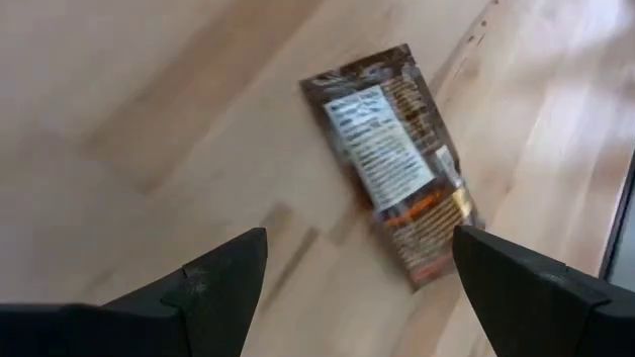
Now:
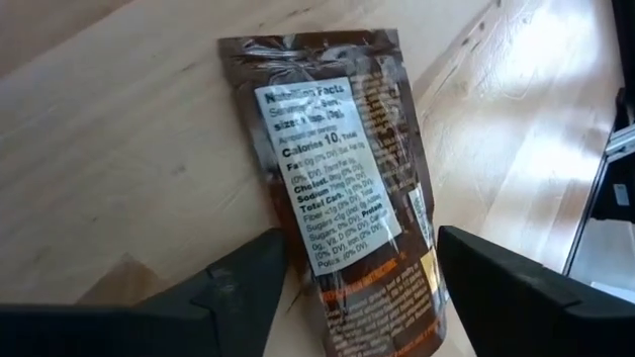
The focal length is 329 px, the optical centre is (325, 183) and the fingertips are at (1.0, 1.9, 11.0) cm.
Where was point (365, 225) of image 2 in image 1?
[407, 175]
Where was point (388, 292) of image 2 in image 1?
[430, 217]
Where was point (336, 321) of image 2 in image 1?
[397, 235]
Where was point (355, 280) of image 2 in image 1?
[405, 211]
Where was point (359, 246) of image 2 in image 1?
[405, 189]
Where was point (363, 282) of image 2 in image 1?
[409, 209]
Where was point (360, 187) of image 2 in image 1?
[400, 152]
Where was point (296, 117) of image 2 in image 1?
[351, 116]
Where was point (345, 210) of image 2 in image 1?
[392, 167]
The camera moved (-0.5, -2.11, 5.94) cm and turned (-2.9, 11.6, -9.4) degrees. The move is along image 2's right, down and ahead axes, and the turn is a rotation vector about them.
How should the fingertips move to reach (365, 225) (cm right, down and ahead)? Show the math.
Match in image 1: (407, 175)
Lens distortion: small
Corrected for the turn = (407, 175) rotated by (2.9, -11.6, 9.4) degrees = (341, 167)
Shift in y = 167 - 225 = -58 px
Pixels from centre = 167 - 183 = -16 px
Depth = (focal length * move down - pixels from centre * move ahead) / shift = (329 * (-2.11) - (-16) * 5.94) / (-58) = (-694.19 - (-95.04)) / (-58) = -599.15 / (-58) = 10.3 cm
Right of the camera = (x - centre x) * depth / focal length = (365 - 325) * 10.3 / 329 = 1.3 cm
Down from the camera = (y - centre y) * depth / focal length = (225 - 183) * 10.3 / 329 = 1.3 cm
From the fingertips = (right, down, depth) - fingertips = (1.3, 1.3, 10.3) - (1.0, 1.9, 11.0) = (0.3, -0.6, -0.7) cm
Between the fingers? yes
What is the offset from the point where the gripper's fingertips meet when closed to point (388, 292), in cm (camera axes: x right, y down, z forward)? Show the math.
Match in image 1: (430, 217)
Lens distortion: small
Corrected for the turn = (430, 217) rotated by (2.9, -11.6, 9.4) degrees = (355, 210)
Shift in y = 210 - 292 = -82 px
Pixels from centre = 210 - 183 = 27 px
Depth = (focal length * move down - pixels from centre * move ahead) / shift = (329 * (-2.11) - 27 * 5.94) / (-82) = (-694.19 - 160.38) / (-82) = -854.57 / (-82) = 10.4 cm
Right of the camera = (x - centre x) * depth / focal length = (388 - 325) * 10.4 / 329 = 2.0 cm
Down from the camera = (y - centre y) * depth / focal length = (292 - 183) * 10.4 / 329 = 3.4 cm
From the fingertips = (right, down, depth) - fingertips = (2.0, 3.4, 10.4) - (1.0, 1.9, 11.0) = (1.0, 1.5, -0.6) cm
Between the fingers? maybe
